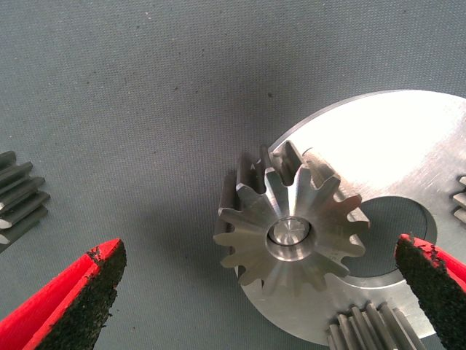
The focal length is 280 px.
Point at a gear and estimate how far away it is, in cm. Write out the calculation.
Pixel: (293, 235)
Edge pixels: (265, 294), (320, 159)
Size in pixels = √((320 − 265)² + (294 − 159)²) = 146 px
Actual size ≈ 5.2 cm
Distance from the camera = focal length × actual size ÷ size in pixels = 280 × 5.2 ÷ 146 = 10.0 cm
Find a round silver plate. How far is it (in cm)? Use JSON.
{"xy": [390, 142], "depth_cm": 10.9}
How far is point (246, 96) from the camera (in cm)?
11.1
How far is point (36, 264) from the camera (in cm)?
14.6
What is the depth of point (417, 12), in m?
0.100
